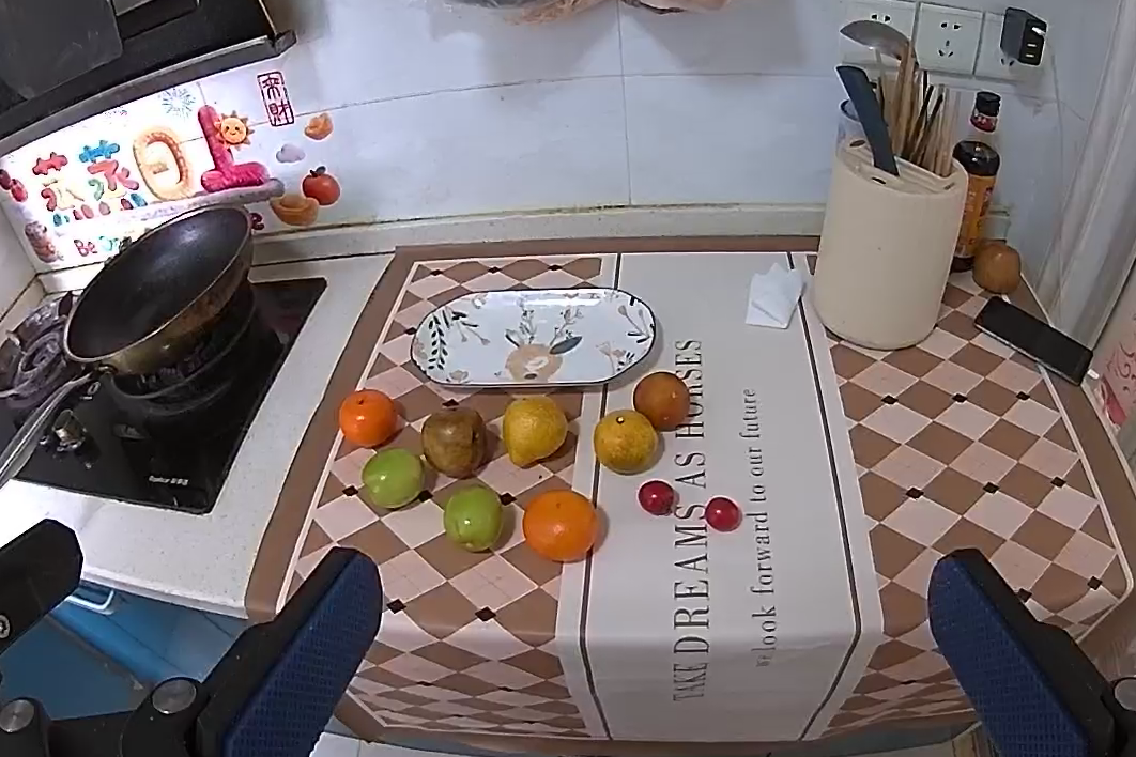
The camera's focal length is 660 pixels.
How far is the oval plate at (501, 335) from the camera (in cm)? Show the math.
Real span ≈ 27.9 cm
Edge pixels: (413, 339), (653, 336)
Span in the image = √((653 - 413)² + (339 - 336)²) = 240 px
Distance from the camera = focal length · real span / span in the image = 660 · 27.9 / 240 = 76.7 cm
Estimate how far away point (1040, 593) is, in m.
0.493
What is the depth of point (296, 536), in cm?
56.6
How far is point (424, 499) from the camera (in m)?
0.599
